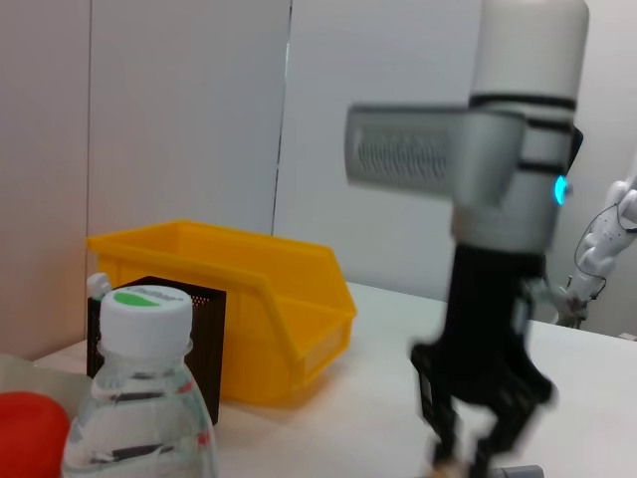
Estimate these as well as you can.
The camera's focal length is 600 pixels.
Operator: Relative to the white cap located at (144,319), is the bottle located at (142,425) up or down in the image?
Robot: Down
Operator: which way should the white cap located at (144,319) move sideways to be horizontally centered in the image? one word please.
Robot: Right
Operator: If we moved the bottle located at (142,425) instead of the camera, which way sideways would it need to go to be horizontally centred in the photo?
Robot: Right
Operator: Is the white cap located at (144,319) under 18 mm across? Reply YES or NO.
Robot: NO
